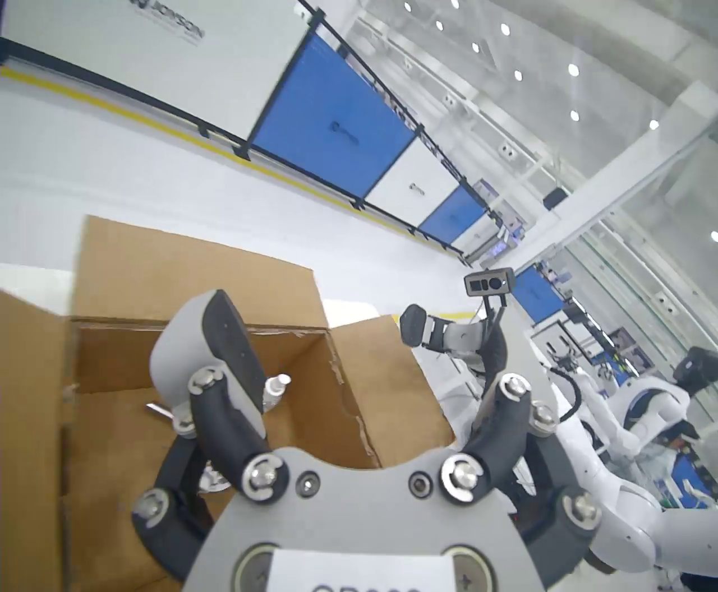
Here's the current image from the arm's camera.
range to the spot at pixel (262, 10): 1.5 m
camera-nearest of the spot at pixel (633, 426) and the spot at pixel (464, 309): the spot at pixel (633, 426)
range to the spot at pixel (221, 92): 1.8 m
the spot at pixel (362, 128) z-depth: 2.5 m
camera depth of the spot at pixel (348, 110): 2.3 m
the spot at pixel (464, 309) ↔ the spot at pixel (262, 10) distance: 3.7 m
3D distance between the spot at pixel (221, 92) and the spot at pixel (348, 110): 1.0 m
